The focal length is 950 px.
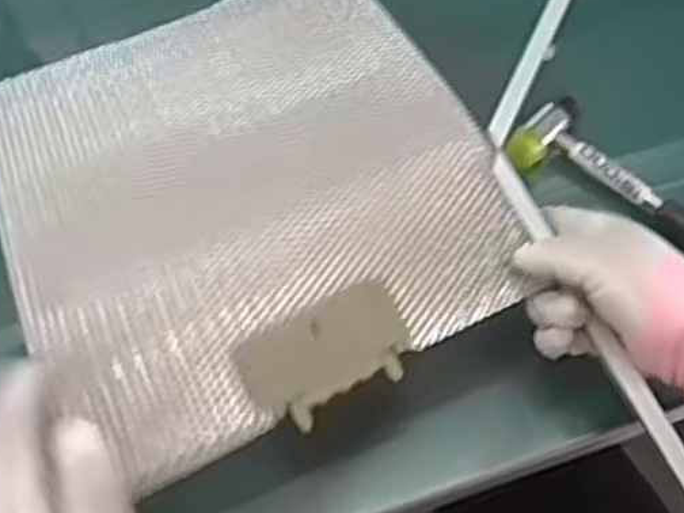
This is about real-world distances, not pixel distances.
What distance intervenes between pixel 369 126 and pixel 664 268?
205 millimetres

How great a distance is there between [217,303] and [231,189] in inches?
3.17

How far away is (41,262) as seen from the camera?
56.8 cm

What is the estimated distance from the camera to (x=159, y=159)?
0.611 m

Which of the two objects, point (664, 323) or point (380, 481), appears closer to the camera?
point (664, 323)

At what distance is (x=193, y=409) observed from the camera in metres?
0.505

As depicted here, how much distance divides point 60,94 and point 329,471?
12.26 inches

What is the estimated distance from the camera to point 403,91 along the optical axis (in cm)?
59.5

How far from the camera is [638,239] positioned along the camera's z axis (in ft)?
1.641

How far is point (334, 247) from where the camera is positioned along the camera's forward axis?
0.546 m

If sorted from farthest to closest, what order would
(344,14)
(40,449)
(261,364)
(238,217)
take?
(344,14)
(238,217)
(261,364)
(40,449)

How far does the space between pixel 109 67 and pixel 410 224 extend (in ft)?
0.855

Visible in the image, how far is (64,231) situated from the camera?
1.906 ft

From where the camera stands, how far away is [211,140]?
615 mm

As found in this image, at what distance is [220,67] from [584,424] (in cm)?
33.8

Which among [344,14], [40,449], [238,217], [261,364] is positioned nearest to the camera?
[40,449]

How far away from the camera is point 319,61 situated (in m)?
0.637

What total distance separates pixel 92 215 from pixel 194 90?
0.116m

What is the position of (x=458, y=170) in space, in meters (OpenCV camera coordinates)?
(0.069, -0.051, 0.558)

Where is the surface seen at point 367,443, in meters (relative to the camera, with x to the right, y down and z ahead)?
(0.016, 0.110, 0.574)

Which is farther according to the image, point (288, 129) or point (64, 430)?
point (288, 129)

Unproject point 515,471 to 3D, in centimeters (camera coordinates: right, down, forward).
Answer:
(10.2, 12.7, 55.9)
